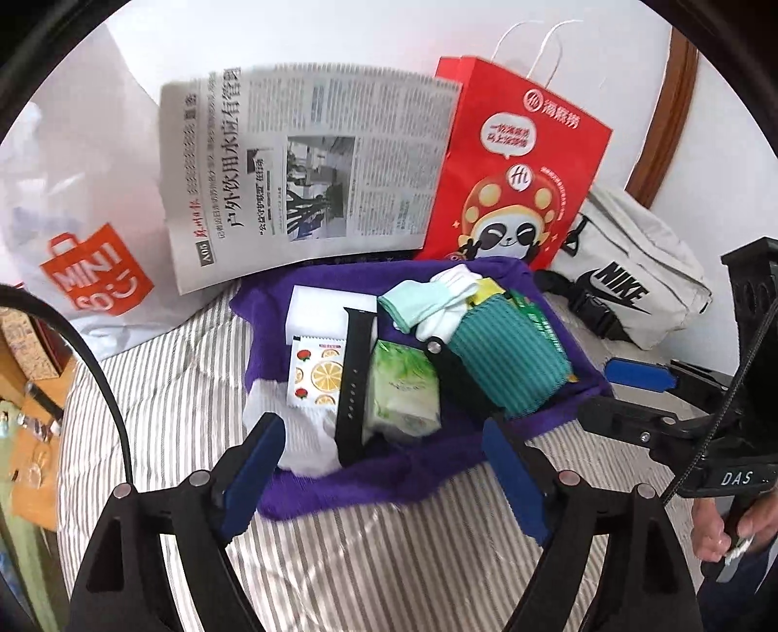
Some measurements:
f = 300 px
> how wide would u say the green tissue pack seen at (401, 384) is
6.0 centimeters
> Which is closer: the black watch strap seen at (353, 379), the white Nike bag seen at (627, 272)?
the black watch strap
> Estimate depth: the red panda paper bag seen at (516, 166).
28.0 centimeters
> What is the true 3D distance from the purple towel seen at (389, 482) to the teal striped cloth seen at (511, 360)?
15.8 centimeters
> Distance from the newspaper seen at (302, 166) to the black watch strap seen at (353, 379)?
19.5 centimeters
